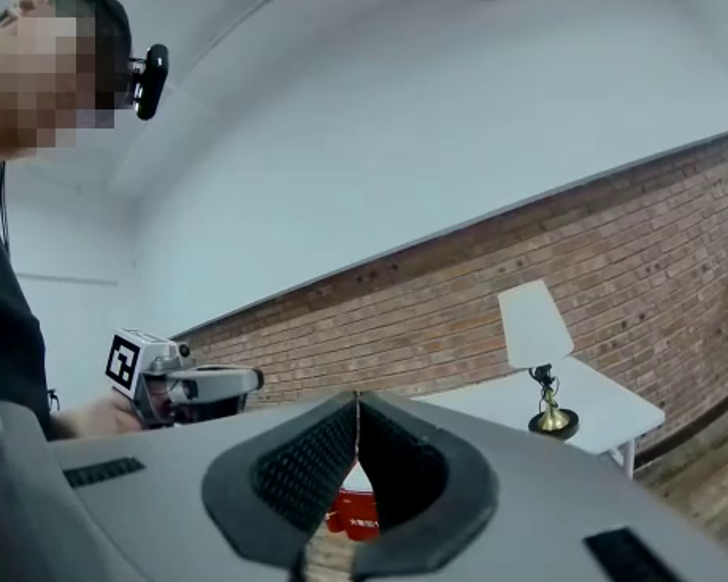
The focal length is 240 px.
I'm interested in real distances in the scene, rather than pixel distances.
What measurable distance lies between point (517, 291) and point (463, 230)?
0.589 m

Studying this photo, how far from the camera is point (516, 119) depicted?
2.599 feet

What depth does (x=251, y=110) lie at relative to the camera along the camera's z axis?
54.78 inches

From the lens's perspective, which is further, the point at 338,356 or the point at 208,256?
the point at 208,256

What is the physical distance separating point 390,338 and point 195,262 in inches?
58.56

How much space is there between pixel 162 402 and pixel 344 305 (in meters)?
1.033

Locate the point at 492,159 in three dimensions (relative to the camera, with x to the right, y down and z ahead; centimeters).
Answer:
(53.2, -54.0, 84.0)

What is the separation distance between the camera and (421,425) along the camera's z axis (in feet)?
0.266

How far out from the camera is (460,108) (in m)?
0.882

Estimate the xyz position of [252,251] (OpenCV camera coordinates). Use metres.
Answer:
(-0.646, -0.227, 1.309)

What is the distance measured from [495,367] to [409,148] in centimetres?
104.7

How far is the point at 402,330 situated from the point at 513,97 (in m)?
1.211

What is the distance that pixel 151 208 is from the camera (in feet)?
6.439

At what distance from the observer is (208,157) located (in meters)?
1.557

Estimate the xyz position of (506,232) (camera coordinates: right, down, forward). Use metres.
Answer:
(0.626, -0.253, 0.941)

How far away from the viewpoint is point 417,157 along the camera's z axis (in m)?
0.959

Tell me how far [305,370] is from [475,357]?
90.0 cm

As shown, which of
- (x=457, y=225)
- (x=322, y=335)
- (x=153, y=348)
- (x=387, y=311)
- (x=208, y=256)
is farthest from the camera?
(x=208, y=256)

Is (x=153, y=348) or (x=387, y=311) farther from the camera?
(x=387, y=311)

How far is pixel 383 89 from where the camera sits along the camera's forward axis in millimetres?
1022

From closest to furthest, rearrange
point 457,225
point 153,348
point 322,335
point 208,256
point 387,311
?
point 153,348
point 457,225
point 387,311
point 322,335
point 208,256

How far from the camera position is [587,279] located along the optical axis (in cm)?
80.5
